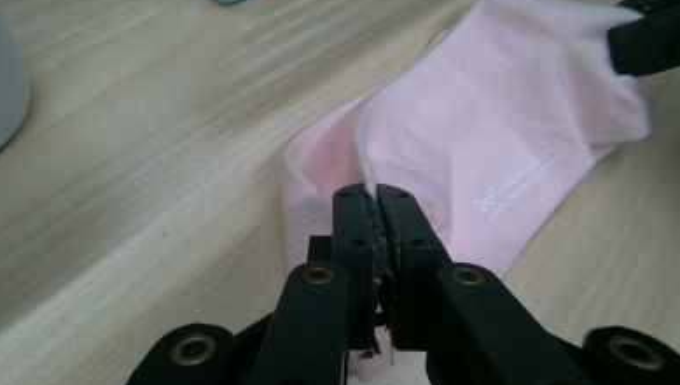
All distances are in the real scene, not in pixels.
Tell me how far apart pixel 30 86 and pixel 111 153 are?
3.3 cm

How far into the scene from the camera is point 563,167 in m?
0.160

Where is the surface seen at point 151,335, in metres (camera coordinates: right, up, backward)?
(-0.053, -0.040, -0.104)

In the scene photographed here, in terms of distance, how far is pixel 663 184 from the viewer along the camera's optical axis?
0.191m

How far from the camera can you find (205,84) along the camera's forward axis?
13.8cm

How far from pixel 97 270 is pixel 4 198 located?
0.109 ft

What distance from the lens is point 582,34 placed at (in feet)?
0.500

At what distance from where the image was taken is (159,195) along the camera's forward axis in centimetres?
11.9

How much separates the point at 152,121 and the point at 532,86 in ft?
0.495

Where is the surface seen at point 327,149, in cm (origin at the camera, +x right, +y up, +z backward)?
(-0.4, 1.4, -12.5)

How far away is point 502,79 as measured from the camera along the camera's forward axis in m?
0.165

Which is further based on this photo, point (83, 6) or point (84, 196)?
point (83, 6)

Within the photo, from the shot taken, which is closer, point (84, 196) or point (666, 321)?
point (84, 196)

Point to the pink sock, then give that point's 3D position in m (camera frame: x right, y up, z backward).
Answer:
(507, 137), at (0.070, 0.023, -0.159)

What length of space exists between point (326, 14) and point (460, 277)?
139 mm

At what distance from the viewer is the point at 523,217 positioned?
0.484 ft

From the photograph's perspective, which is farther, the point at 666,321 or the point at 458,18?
the point at 458,18

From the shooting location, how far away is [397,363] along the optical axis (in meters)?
0.121
